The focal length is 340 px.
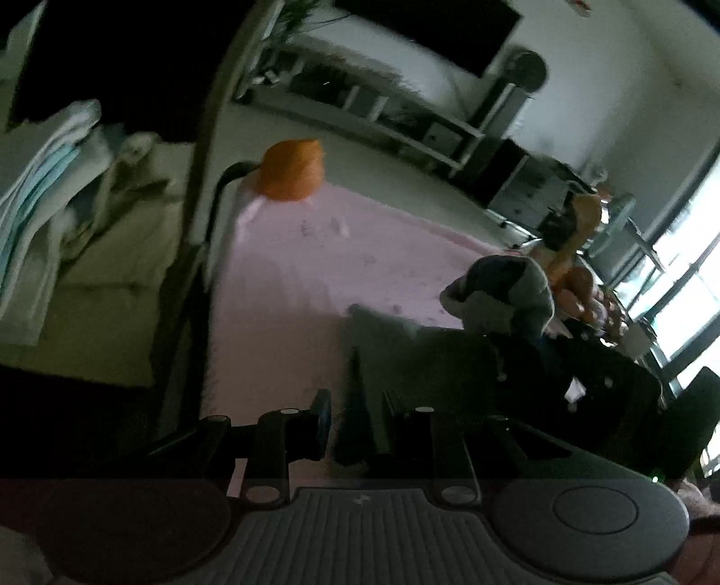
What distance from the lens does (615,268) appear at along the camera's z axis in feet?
7.762

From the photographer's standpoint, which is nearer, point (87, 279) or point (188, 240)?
point (87, 279)

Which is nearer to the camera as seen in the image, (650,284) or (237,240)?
(237,240)

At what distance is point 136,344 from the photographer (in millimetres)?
196

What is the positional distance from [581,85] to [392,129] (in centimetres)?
175.2

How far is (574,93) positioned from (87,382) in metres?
3.218

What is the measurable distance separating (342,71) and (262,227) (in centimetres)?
201.2

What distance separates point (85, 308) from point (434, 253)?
0.529 metres

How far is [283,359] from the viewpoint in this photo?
0.302 meters

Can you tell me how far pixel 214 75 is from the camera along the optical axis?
0.901 ft

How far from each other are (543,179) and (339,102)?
5.209 feet

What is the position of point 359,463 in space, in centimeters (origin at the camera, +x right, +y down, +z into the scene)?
(-0.3, 11.0, 24.0)

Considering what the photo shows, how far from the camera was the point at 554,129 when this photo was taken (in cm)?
216.0

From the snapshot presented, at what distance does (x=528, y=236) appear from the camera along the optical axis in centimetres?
247.1

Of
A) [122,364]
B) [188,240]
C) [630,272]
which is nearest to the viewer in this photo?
[122,364]

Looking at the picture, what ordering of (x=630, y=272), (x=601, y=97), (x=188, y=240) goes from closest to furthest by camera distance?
(x=188, y=240) < (x=601, y=97) < (x=630, y=272)

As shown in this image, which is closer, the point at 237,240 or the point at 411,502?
the point at 411,502

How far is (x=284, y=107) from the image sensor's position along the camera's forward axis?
1906 mm

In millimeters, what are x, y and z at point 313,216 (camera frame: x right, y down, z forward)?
(-74, -155, 485)

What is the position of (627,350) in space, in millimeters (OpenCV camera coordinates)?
(693, 82, 680)

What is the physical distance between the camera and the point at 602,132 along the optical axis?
2.137 meters

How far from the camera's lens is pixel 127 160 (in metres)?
0.214

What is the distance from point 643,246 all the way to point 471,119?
1.605 meters
